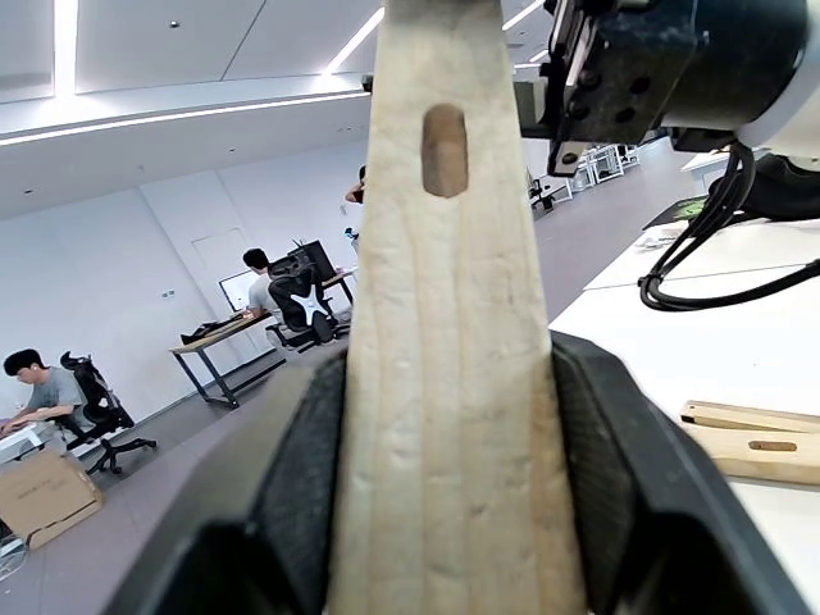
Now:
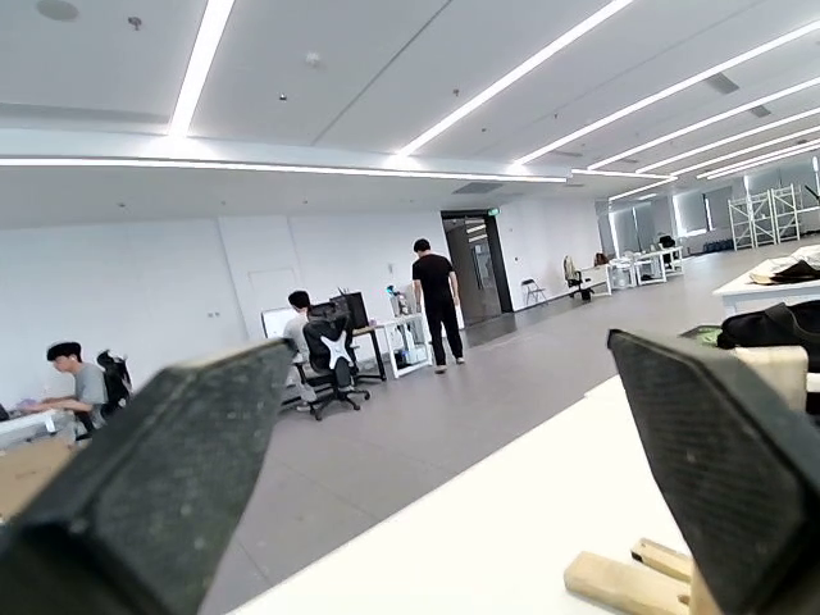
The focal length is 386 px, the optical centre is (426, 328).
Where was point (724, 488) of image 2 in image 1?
on the gripper
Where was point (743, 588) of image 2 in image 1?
on the gripper
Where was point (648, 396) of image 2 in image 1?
on the gripper
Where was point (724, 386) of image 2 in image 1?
on the gripper
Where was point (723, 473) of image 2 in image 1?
on the gripper
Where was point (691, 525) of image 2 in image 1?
on the gripper
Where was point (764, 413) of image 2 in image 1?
on the gripper
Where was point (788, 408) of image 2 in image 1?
on the gripper
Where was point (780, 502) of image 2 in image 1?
on the gripper
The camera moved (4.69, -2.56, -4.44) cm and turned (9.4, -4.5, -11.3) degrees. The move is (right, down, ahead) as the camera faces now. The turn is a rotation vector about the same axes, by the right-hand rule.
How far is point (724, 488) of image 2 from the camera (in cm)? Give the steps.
In image 1: it moves with the camera, so can't triangulate
Depth ≈ 5.8 cm
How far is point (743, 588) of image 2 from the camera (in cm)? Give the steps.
In image 1: it moves with the camera, so can't triangulate
Depth ≈ 5.5 cm
